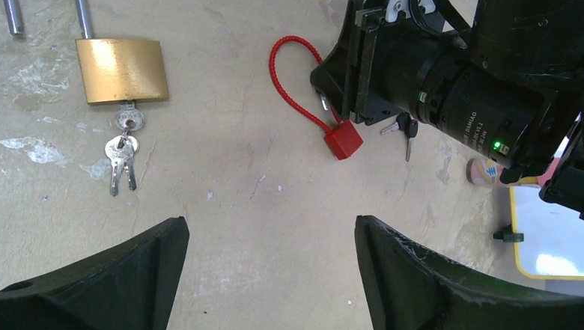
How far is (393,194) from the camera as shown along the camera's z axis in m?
0.41

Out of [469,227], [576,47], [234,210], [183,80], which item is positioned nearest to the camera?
[576,47]

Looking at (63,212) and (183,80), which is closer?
(63,212)

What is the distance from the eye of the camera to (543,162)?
7.35 inches

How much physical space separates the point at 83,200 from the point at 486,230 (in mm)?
562

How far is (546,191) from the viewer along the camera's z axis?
0.17m

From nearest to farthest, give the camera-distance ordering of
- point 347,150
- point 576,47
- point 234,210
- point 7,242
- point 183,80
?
point 576,47 → point 7,242 → point 183,80 → point 234,210 → point 347,150

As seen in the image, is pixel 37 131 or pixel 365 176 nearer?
pixel 37 131

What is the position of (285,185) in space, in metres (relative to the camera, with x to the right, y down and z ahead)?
(-0.007, 0.021, 0.324)

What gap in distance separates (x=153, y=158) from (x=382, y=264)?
211mm

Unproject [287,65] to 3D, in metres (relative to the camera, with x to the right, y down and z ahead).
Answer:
(-0.004, -0.100, 0.325)

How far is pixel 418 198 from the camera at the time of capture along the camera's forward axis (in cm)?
43.4

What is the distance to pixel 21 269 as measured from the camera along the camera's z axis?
21.5 centimetres

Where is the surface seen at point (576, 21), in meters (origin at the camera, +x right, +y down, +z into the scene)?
(0.119, -0.060, 0.135)

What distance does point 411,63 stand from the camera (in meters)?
0.22

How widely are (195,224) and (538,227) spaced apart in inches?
20.53

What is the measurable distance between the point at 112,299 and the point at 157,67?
205 mm

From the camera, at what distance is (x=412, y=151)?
0.43m

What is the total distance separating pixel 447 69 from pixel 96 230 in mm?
269

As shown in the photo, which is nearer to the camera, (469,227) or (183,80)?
(183,80)

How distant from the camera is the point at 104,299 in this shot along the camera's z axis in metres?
0.08

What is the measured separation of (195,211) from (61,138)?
0.11 m

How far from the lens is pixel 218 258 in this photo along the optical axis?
288 mm
